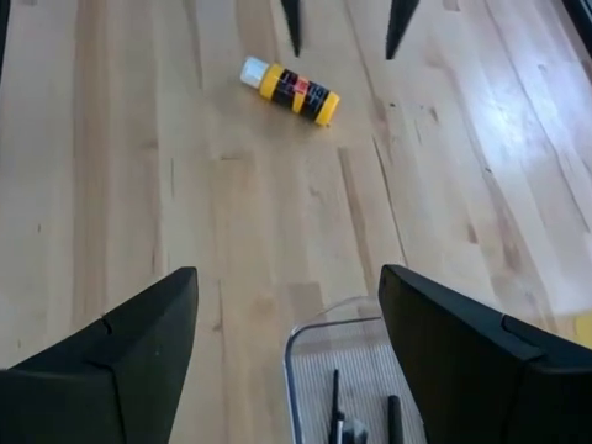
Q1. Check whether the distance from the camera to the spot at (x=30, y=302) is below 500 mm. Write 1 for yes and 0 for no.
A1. 1

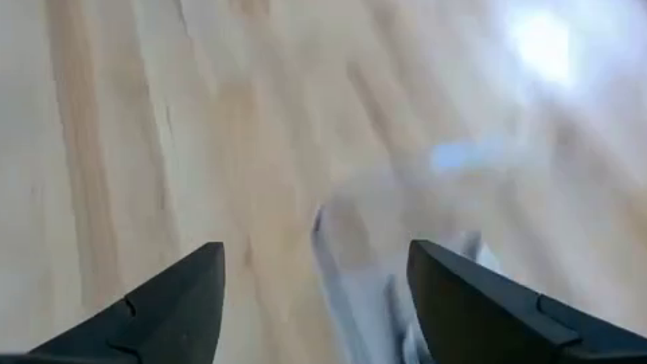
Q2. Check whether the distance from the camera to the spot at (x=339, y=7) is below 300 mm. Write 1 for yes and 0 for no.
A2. 0

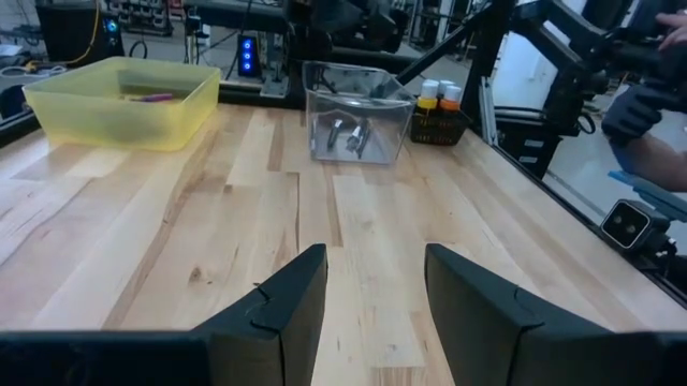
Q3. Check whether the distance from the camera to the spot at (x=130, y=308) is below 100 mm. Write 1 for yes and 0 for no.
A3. 0

